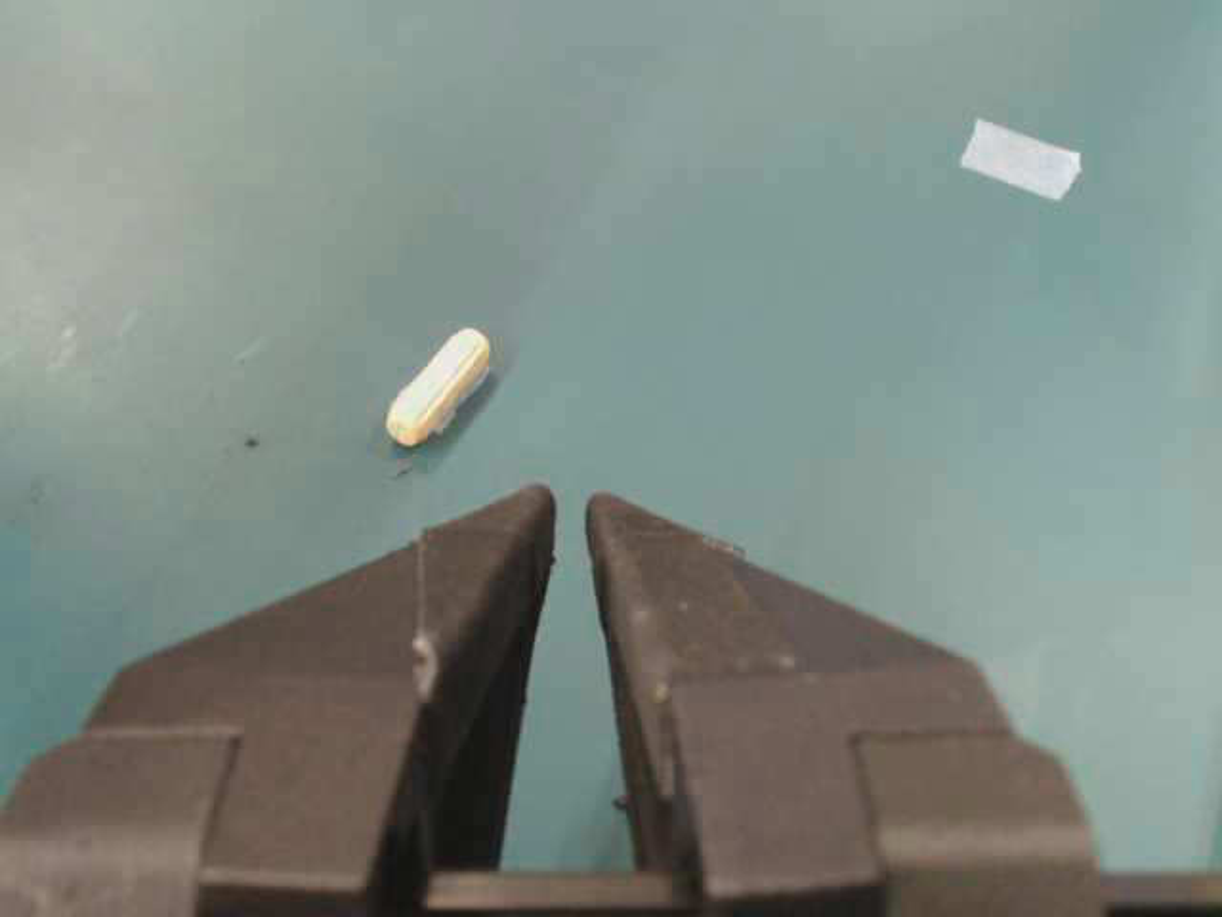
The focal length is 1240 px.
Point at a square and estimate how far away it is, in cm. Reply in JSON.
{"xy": [1022, 157], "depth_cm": 29.6}
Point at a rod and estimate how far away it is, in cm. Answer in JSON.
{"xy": [442, 388], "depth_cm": 22.4}
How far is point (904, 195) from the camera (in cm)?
28.1
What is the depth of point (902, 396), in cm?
24.9
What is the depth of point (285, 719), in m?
0.08
